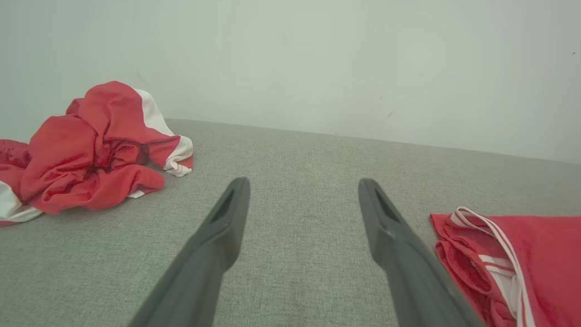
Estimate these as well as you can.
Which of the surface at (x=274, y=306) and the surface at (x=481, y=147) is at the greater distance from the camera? the surface at (x=481, y=147)
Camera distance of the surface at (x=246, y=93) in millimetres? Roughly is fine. 631 mm
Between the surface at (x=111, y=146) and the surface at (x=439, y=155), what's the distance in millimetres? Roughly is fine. 458 mm
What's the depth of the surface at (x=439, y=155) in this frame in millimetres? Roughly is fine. 432 mm
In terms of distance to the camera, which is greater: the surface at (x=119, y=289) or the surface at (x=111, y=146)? the surface at (x=111, y=146)
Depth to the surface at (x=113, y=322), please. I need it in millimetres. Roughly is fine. 174 mm
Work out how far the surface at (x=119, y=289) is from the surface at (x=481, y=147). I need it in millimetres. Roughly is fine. 799 mm
